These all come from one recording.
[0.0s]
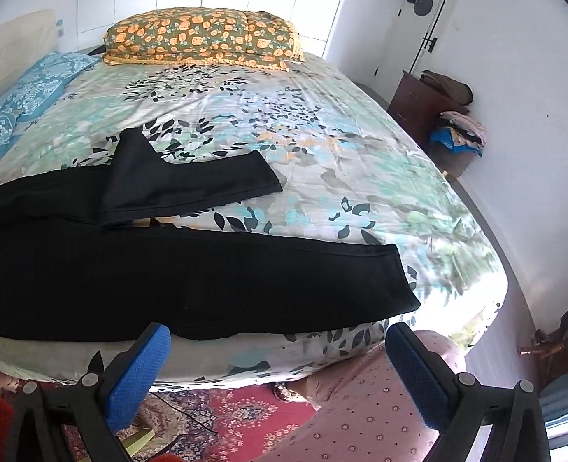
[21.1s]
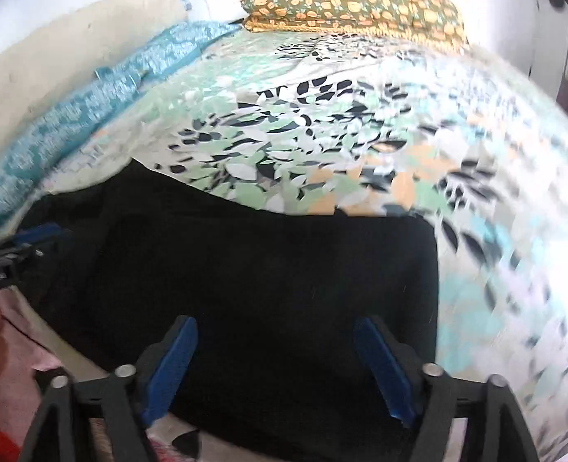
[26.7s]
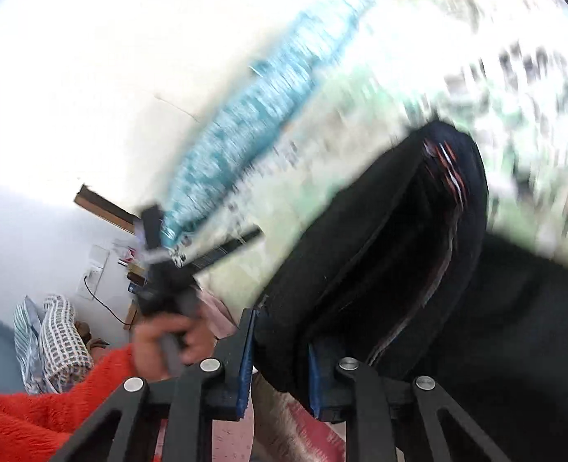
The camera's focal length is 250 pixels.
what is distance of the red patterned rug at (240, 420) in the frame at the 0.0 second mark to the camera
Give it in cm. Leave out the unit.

54.6

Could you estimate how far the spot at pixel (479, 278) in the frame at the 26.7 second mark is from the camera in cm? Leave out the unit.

15.6

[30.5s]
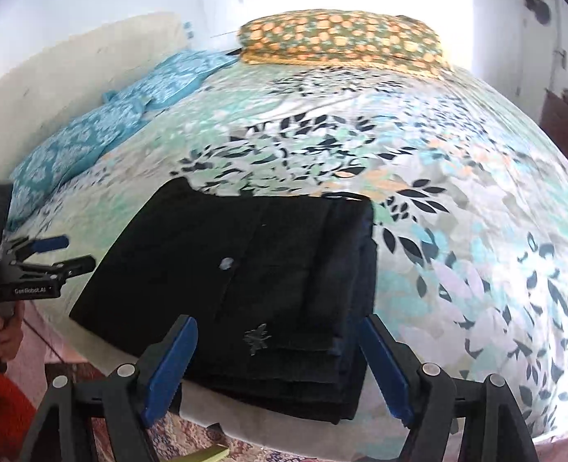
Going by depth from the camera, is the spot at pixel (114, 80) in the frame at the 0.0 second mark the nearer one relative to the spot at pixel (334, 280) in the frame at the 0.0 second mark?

nope

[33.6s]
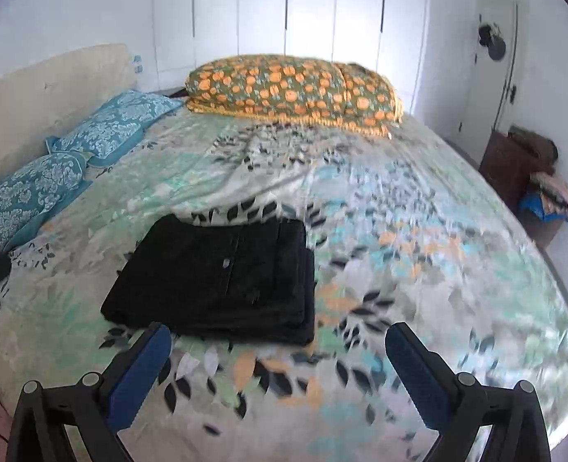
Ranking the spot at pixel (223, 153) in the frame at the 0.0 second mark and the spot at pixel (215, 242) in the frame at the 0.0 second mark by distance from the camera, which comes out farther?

spot at pixel (223, 153) in the frame at the 0.0 second mark

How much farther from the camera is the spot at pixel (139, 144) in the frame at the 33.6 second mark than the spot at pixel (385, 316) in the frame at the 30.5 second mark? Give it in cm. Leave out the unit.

67.4

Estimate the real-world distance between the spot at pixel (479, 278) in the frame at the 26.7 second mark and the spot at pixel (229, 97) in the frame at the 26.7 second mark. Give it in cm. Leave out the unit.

104.2

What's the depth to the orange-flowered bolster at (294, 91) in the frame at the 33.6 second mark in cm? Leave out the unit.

91.3

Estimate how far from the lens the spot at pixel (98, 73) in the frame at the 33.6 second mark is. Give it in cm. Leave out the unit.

91.1

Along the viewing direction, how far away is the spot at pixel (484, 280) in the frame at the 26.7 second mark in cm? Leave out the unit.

15.3

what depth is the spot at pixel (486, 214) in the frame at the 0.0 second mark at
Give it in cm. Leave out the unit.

204.1

